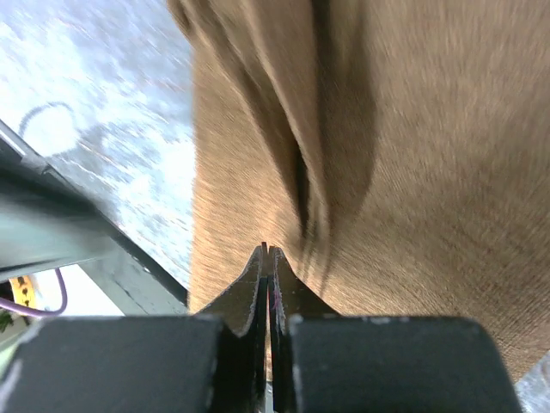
Of the surface at (33,258) and the surface at (355,348), the one nearer the lens is the surface at (355,348).
In camera coordinates, the cloth at pixel (412,172) has a depth of 11.0 cm.
The range from the camera to the surface at (58,354) is 3.2 cm.
Measured from the camera, the surface at (100,47) is 20.6 cm away.
The range from the camera to the surface at (69,226) is 10.4 cm.
